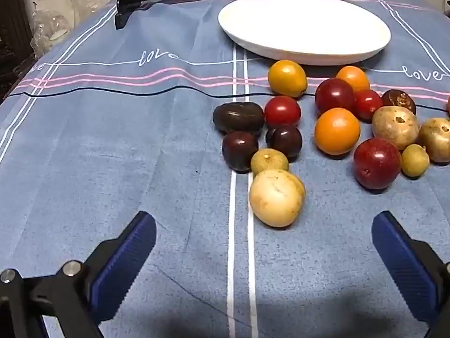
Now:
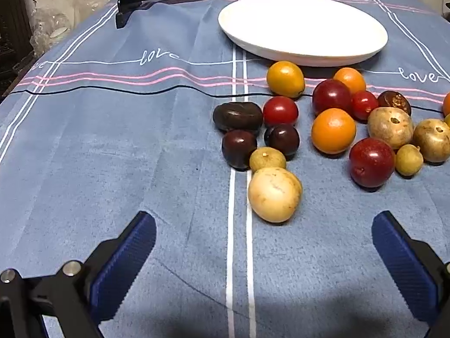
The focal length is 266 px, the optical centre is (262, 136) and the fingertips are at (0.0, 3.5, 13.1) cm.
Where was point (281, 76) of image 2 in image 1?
[283, 75]
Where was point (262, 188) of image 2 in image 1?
[263, 191]
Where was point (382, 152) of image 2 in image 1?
[387, 153]
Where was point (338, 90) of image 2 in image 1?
[341, 90]
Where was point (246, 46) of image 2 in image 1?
[247, 46]
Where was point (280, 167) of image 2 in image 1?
[282, 170]
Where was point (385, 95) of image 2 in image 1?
[389, 94]
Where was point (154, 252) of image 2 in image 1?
[153, 257]
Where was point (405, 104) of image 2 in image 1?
[410, 103]
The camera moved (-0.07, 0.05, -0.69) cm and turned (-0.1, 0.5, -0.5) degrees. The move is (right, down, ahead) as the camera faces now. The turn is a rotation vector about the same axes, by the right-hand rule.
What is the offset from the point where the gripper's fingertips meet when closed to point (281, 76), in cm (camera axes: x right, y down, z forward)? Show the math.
In image 1: (283, 75)
Lens distortion: small
With the camera's turn undone = (283, 75) rotated by (0.1, -0.5, 0.5) degrees = (281, 75)
Shift in y = 75 - 76 = -1 px, too small to triangulate
Depth by eye ≈ 26.3 cm
Right of the camera ≈ 1.9 cm
Down from the camera ≈ -6.1 cm
Offset = (right, down, depth) - fingertips = (1.9, -6.1, 26.3) - (0.0, 3.5, 13.1) = (1.9, -9.6, 13.2) cm
Between the fingers? no
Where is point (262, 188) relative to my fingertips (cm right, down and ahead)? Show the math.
In image 1: (263, 191)
Lens distortion: small
With the camera's turn undone = (263, 191) rotated by (0.1, -0.5, 0.5) degrees = (260, 191)
Shift in y = 191 - 188 = 3 px, too small to triangulate
Depth by eye ≈ 16.7 cm
Right of the camera = (x - centre x) · depth / focal length = (262 - 262) · 16.7 / 266 = 0.0 cm
Down from the camera = (y - centre y) · depth / focal length = (188 - 136) · 16.7 / 266 = 3.3 cm
Offset = (right, down, depth) - fingertips = (0.0, 3.3, 16.7) - (0.0, 3.5, 13.1) = (0.0, -0.2, 3.6) cm
Between the fingers? no
